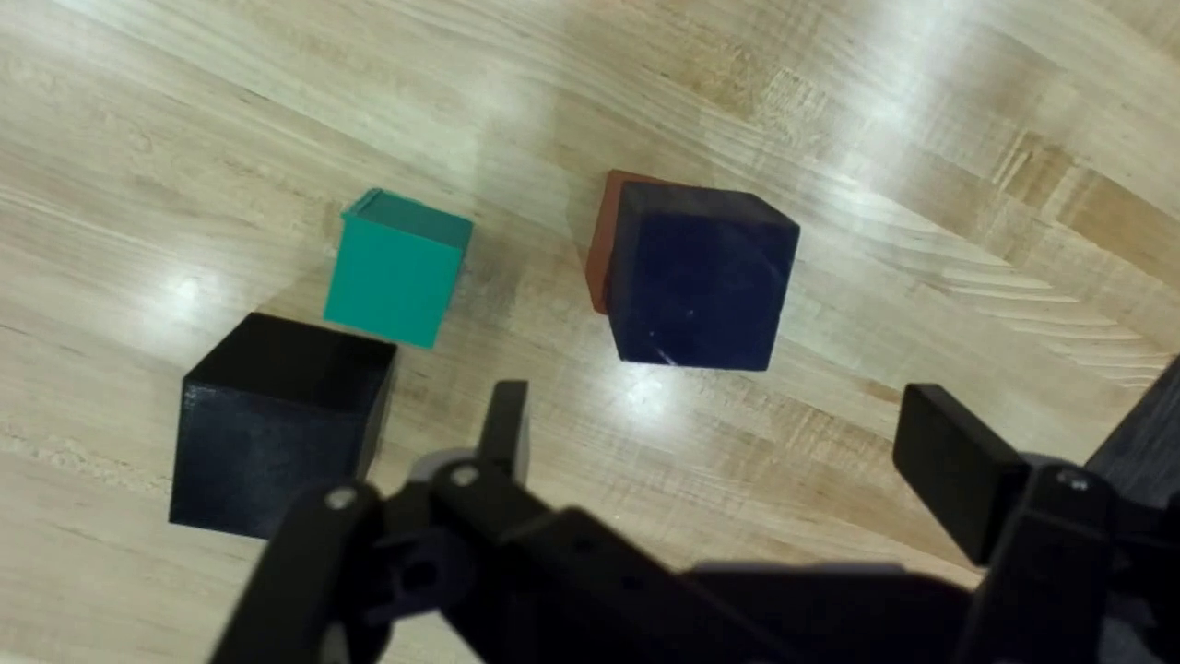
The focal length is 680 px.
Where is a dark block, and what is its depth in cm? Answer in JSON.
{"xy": [284, 395], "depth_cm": 25.2}
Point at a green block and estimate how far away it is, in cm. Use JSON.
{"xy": [403, 241], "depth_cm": 25.2}
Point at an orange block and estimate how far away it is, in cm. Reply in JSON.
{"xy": [600, 238], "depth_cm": 28.6}
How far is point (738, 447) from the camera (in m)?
0.35
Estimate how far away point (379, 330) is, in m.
0.27
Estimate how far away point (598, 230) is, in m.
0.29
